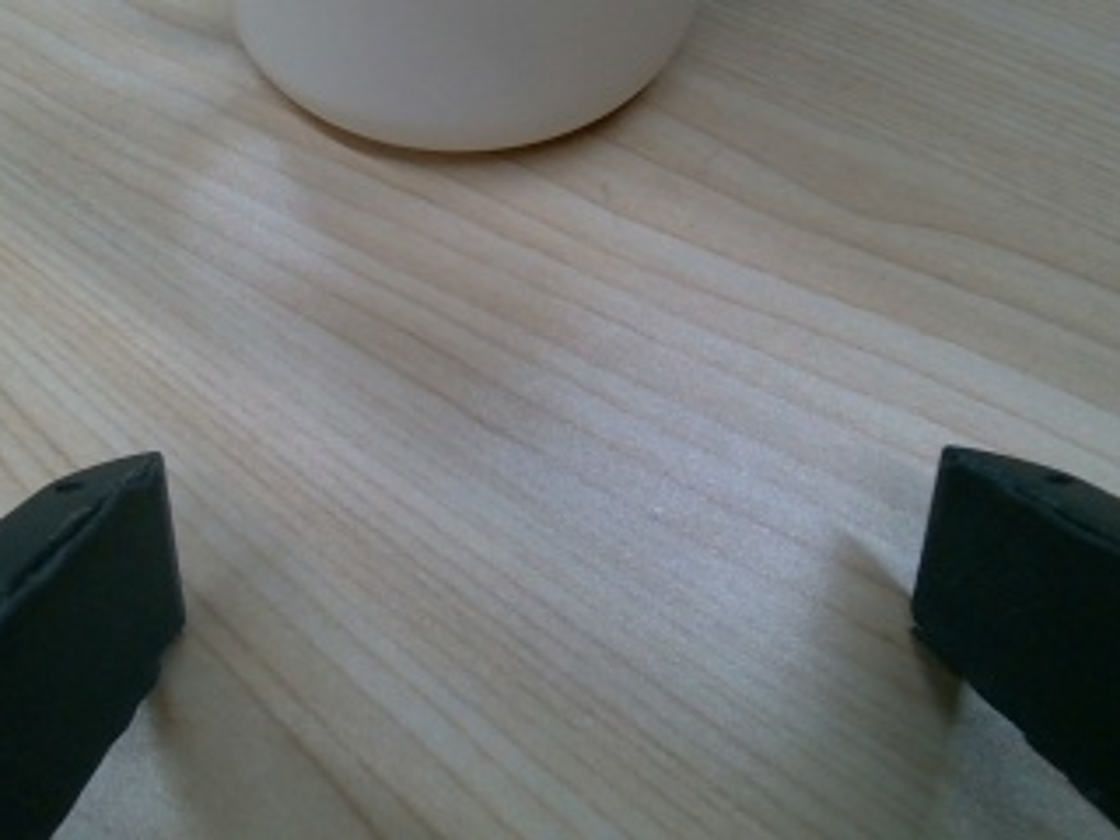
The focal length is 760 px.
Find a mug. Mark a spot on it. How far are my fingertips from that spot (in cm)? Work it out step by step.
Where the fingertips would meet: at (537, 478), depth: about 11.2 cm
Mug: at (435, 75), depth: about 11.3 cm
Ahead = object depth - fingertip depth = 11.3 - 11.2 = 0.1 cm
Right of the fingertips: about -1.5 cm
Down from the fingertips: about -6.0 cm
Total distance = sqrt(ahead^2 + right^2 + down^2) = sqrt(0.1^2 + (-1.5)^2 + (-6.0)^2) = 6.2 cm
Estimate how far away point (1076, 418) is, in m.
0.107
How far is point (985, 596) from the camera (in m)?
0.074
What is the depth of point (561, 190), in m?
0.127
